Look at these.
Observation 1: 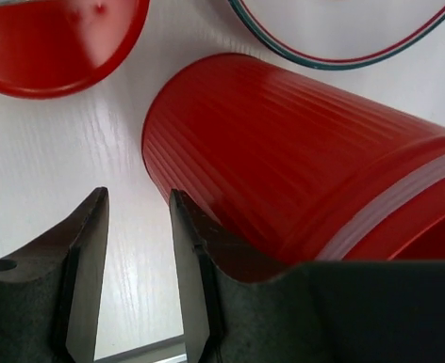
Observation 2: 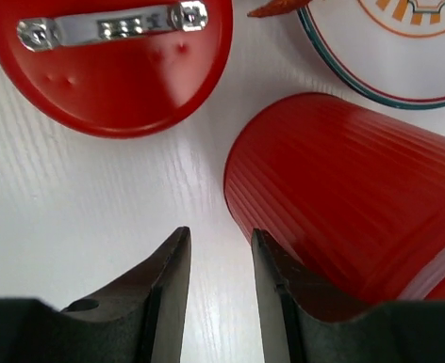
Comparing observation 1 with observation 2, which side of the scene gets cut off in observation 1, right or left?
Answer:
left
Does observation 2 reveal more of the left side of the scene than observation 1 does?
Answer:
yes
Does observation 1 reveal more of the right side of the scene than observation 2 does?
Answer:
yes
